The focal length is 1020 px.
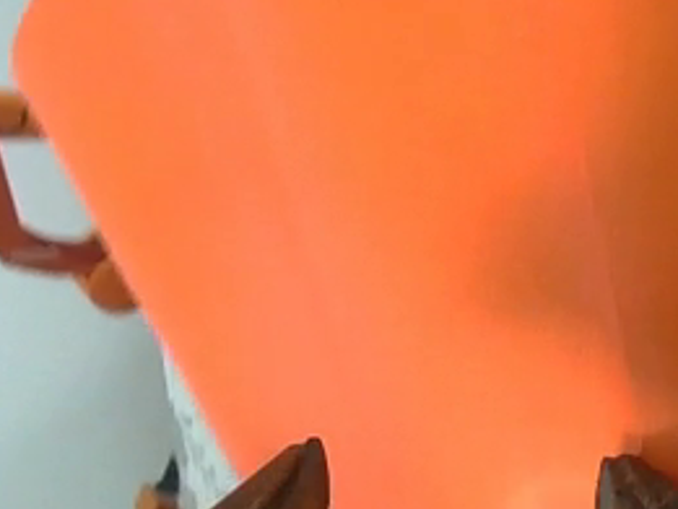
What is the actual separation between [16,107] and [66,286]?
0.121 m

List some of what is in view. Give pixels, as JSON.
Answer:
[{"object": "paper", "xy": [544, 63]}]

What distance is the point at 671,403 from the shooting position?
125mm

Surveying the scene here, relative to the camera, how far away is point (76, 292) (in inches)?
28.50

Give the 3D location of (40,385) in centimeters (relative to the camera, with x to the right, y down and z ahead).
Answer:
(-20.1, 9.0, 71.8)

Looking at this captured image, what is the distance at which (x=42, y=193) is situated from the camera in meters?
0.712

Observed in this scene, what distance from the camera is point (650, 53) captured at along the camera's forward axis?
11.9 cm

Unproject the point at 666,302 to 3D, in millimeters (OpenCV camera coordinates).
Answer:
(40, 6, 123)

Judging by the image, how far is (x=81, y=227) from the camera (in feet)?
2.368

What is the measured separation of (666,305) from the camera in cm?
12.3

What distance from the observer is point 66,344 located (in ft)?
2.372

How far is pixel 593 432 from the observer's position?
5.52 inches
